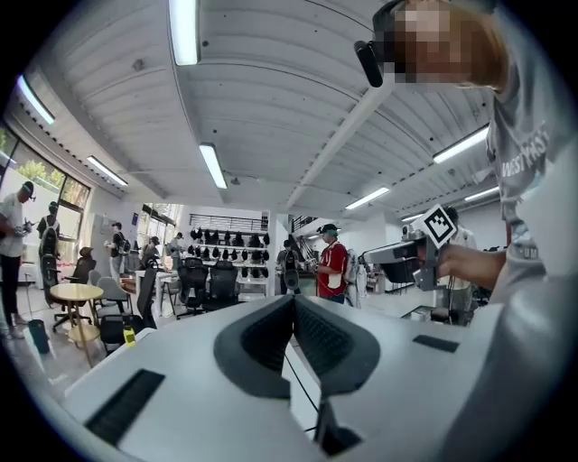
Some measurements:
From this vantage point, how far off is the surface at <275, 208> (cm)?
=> 415.0
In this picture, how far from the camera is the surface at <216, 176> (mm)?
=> 2094
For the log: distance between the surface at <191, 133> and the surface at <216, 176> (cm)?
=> 87.8
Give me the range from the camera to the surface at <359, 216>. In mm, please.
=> 4827
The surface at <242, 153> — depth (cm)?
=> 206.5
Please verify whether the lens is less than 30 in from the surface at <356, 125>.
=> no
